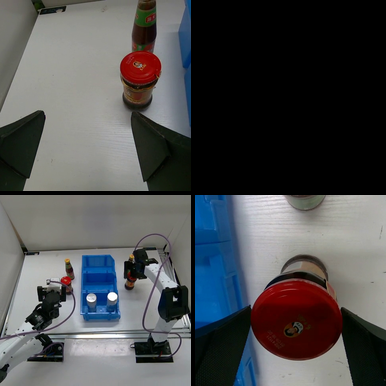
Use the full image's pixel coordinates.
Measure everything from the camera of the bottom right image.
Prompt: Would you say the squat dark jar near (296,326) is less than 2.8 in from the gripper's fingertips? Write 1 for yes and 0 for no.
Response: 1

